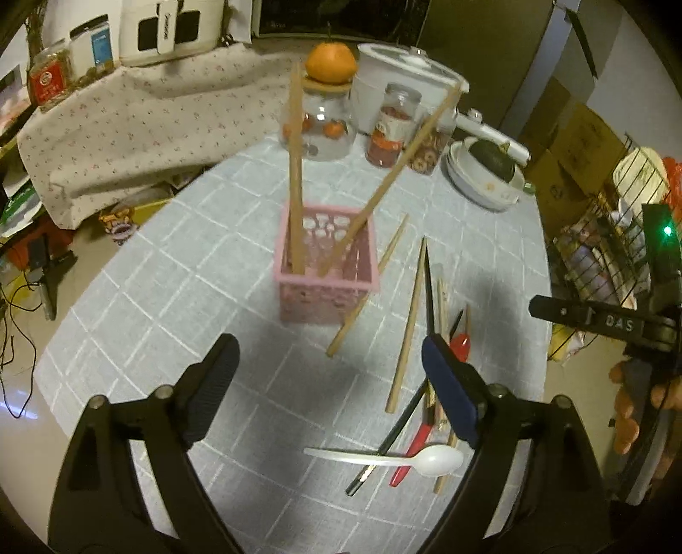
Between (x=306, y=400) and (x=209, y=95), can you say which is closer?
(x=306, y=400)

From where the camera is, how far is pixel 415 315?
28.2 cm

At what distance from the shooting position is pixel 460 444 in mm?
209

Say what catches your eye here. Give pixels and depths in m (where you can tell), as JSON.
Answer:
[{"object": "white plastic spoon", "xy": [426, 460], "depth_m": 0.197}, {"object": "orange", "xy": [330, 62], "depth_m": 0.286}, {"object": "white pot", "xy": [401, 81], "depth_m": 0.342}, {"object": "pink lattice basket", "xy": [333, 275]}, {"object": "table stand glass jars", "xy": [392, 128]}, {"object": "red spoon", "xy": [460, 345], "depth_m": 0.263}]

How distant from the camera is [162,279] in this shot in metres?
0.254

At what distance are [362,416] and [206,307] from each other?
189mm

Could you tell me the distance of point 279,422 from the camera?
0.671 ft

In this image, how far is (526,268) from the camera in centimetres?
36.4

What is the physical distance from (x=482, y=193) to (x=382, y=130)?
20.6cm

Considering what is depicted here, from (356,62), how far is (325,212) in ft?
0.930

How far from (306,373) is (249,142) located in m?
0.523

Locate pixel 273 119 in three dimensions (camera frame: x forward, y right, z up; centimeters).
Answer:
(54.5, -13.3, 35.7)

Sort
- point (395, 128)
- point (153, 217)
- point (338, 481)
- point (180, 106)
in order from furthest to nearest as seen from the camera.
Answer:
point (180, 106)
point (395, 128)
point (153, 217)
point (338, 481)

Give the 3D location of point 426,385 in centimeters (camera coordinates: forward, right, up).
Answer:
(23.9, 10.1, -12.1)

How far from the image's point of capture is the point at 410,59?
0.363m

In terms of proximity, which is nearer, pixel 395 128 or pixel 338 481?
pixel 338 481

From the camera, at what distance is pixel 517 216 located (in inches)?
17.26

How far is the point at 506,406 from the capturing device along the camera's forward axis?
61 mm
